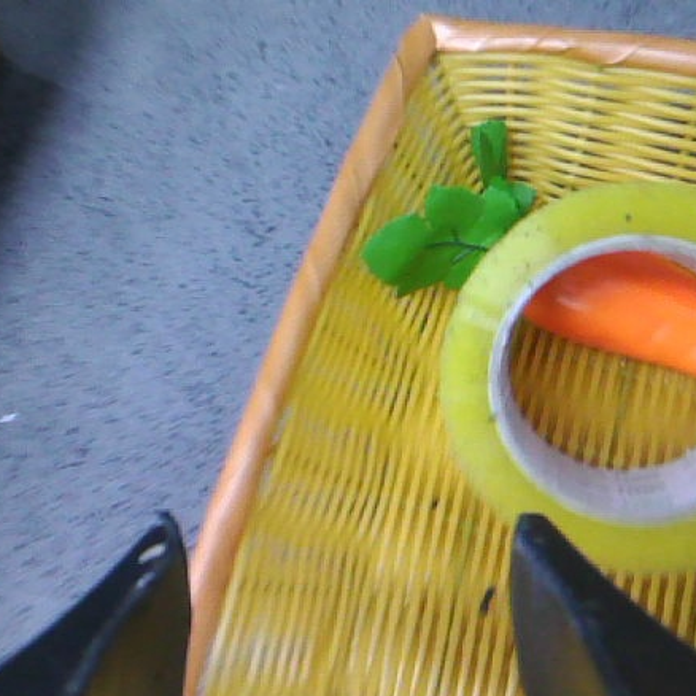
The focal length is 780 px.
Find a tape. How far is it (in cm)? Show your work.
Pixel: (695, 509)
Edges: (641, 183), (641, 569)
Apparent size = 569 - 183 = 386 px
Physical size ~ 11.3 cm
Distance from the camera = focal length * physical size / apparent size = 780 * 11.3 / 386 = 22.8 cm
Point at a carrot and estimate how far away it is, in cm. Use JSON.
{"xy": [639, 305], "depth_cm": 26.6}
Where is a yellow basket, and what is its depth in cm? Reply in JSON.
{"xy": [353, 639], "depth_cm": 27.1}
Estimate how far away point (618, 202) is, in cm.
23.0
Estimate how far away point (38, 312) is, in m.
0.36
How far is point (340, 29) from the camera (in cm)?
40.0
